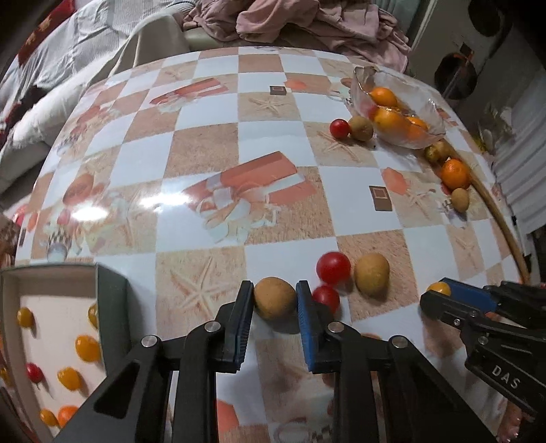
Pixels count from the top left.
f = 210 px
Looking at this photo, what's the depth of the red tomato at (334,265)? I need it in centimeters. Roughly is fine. 12 centimeters.
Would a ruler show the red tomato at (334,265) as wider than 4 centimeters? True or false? False.
